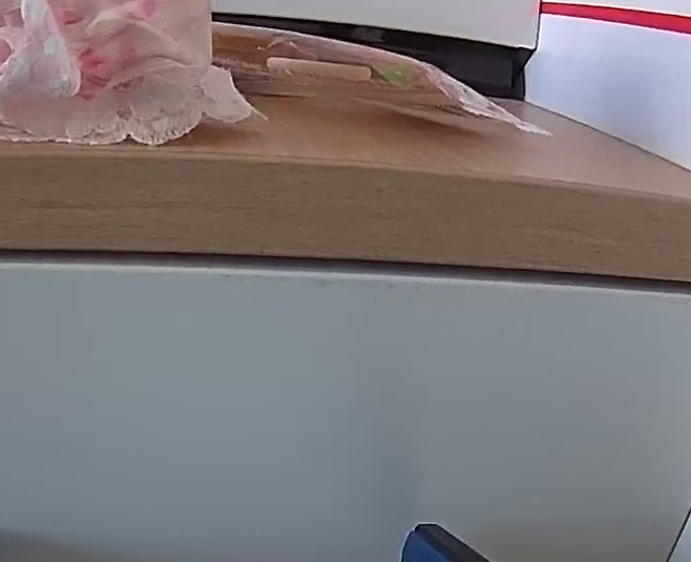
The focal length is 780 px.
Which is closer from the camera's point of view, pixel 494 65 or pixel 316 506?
pixel 316 506

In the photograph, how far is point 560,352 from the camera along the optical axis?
5.91 inches

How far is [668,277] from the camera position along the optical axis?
153mm

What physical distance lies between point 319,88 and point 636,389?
0.334ft

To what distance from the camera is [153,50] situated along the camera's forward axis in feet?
0.409

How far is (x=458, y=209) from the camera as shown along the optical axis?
0.449 ft

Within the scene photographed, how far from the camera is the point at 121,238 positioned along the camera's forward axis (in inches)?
4.88

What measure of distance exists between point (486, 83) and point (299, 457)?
18.6 cm

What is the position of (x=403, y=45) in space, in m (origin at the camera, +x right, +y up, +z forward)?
(0.023, 0.085, 0.272)

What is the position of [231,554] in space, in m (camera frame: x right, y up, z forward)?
(-0.022, -0.055, 0.148)

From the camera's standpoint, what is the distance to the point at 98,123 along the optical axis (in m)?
0.124

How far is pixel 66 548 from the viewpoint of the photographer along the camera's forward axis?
0.456 feet

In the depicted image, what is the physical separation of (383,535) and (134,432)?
57mm

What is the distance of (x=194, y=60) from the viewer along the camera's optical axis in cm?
13.0

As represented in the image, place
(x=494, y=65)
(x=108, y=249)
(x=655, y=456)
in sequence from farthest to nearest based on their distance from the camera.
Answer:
(x=494, y=65), (x=655, y=456), (x=108, y=249)

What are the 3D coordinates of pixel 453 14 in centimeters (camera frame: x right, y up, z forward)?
(4.2, 9.7, 27.0)

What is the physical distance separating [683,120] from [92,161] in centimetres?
15.9

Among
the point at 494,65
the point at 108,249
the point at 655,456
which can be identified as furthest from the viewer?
the point at 494,65

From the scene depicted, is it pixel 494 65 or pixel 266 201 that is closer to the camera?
pixel 266 201

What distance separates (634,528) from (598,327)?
59 mm

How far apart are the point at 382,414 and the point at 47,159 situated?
76 millimetres

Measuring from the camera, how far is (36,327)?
123 mm

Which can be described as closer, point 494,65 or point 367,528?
point 367,528
